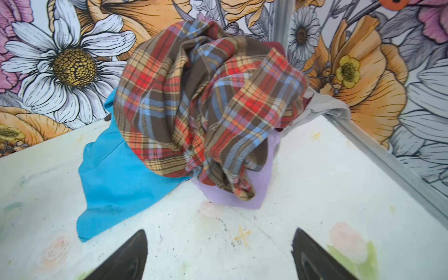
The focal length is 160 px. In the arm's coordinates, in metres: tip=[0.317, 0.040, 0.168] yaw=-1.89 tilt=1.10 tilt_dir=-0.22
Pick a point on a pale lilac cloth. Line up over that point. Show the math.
Pale lilac cloth: pixel (260, 184)
Spot straight below the gripper: (239, 255)
Offset right in the image ≈ 0.042 m
Offset up in the image ≈ 0.083 m
Image right, in the arm's axes = (cos(yaw), sin(yaw)) = (cos(-1.89), sin(-1.89)) = (-0.314, -0.949)
Image up, in the arm's axes = (-sin(yaw), cos(yaw)) = (0.949, -0.314)
Move = offset right × image right + offset up × image up = 0.042 × (-0.314, -0.949) + 0.083 × (0.949, -0.314) = (0.066, -0.066) m
New position = tip + move = (0.317, 0.040) + (0.066, -0.066) = (0.383, -0.026) m
Distance to move = √(0.066² + (-0.066)²) = 0.093 m
Already lined up (within 0.02 m)? 0.093 ≥ 0.02, so no
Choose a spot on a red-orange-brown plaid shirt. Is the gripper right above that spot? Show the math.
Red-orange-brown plaid shirt: pixel (193, 109)
Spot straight below the gripper: (239, 255)
Offset right in the image ≈ -0.043 m
Offset up in the image ≈ 0.159 m
Image right, in the arm's axes = (cos(yaw), sin(yaw)) = (cos(-1.89), sin(-1.89)) = (-0.314, -0.949)
Image up, in the arm's axes = (-sin(yaw), cos(yaw)) = (0.949, -0.314)
Move = offset right × image right + offset up × image up = -0.043 × (-0.314, -0.949) + 0.159 × (0.949, -0.314) = (0.164, -0.009) m
New position = tip + move = (0.317, 0.040) + (0.164, -0.009) = (0.481, 0.031) m
Distance to move = √(0.164² + (-0.009)²) = 0.164 m
Lined up (within 0.02 m)? 0.164 ≥ 0.02, so no
